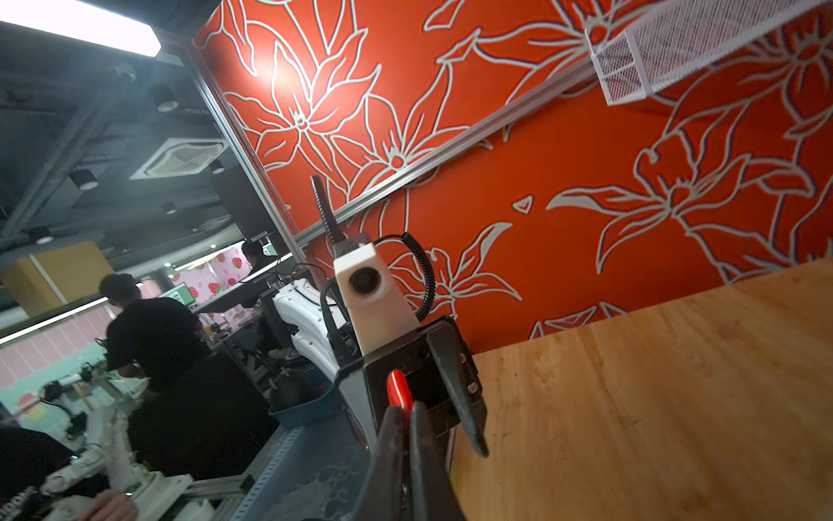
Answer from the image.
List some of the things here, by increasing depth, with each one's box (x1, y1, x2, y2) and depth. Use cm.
1. white wire basket: [590, 0, 829, 105]; 36.7 cm
2. blue plastic bin: [269, 367, 343, 429]; 75.6 cm
3. computer monitor: [210, 165, 289, 257]; 92.0 cm

